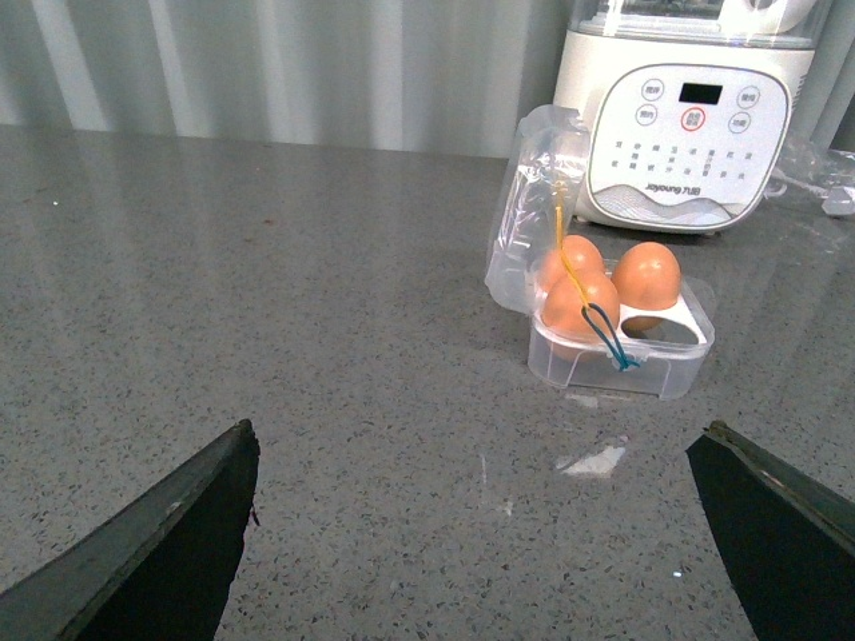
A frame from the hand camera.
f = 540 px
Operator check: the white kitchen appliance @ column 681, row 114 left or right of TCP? Right.
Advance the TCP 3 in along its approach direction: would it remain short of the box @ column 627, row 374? Yes.
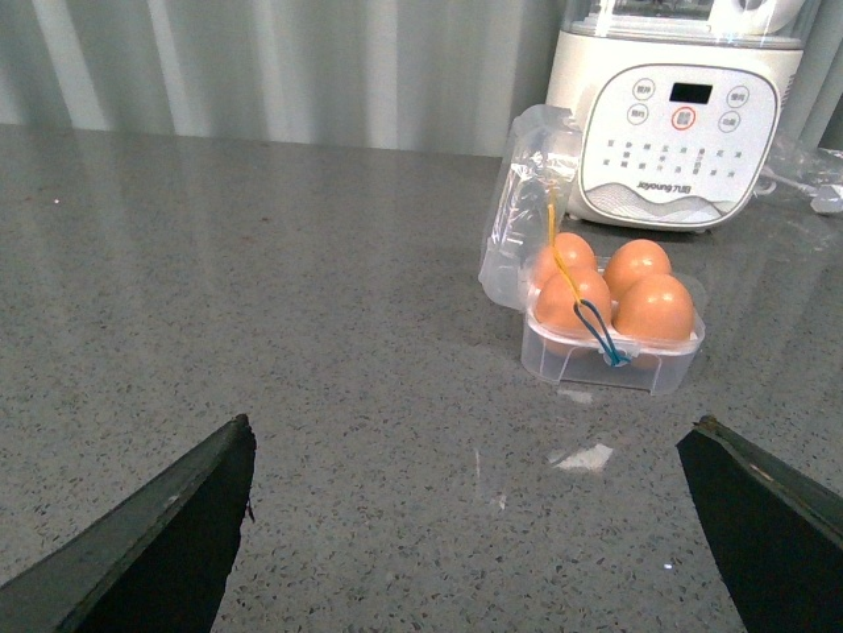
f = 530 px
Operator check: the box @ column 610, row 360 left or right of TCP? Right.
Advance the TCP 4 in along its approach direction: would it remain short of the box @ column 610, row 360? Yes.
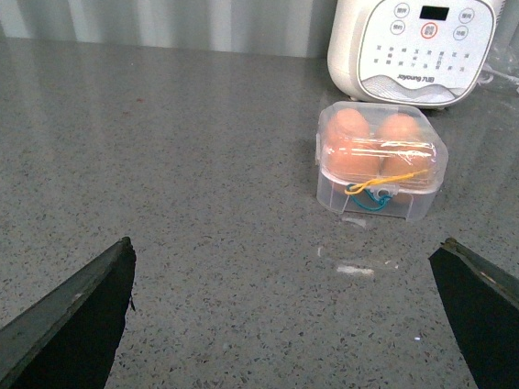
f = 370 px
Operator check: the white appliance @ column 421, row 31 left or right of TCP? Right.
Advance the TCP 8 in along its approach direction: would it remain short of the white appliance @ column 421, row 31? Yes.
